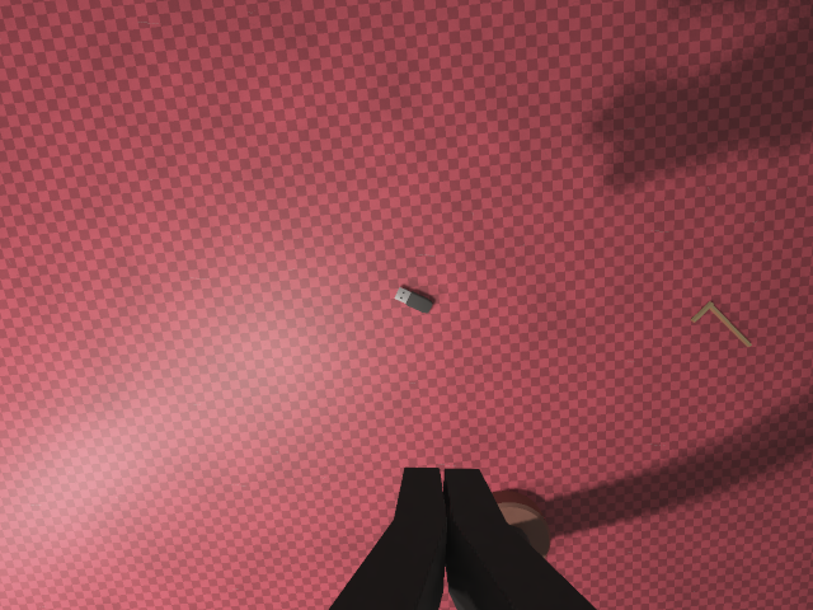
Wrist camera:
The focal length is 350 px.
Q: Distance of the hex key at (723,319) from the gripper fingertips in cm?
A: 38.7 centimetres
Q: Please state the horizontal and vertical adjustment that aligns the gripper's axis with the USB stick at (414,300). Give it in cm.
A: Left: 0.0 centimetres / up: 0.4 centimetres
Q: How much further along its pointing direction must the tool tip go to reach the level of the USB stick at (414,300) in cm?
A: 24.7 centimetres
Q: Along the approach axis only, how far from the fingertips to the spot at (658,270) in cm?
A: 25.7 centimetres
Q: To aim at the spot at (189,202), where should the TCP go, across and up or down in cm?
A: Left: 20.4 centimetres / up: 9.2 centimetres
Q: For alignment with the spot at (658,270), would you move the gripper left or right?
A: Right
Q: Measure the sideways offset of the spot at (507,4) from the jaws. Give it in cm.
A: Right: 7.7 centimetres
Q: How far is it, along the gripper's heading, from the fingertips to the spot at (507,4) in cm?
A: 26.2 centimetres
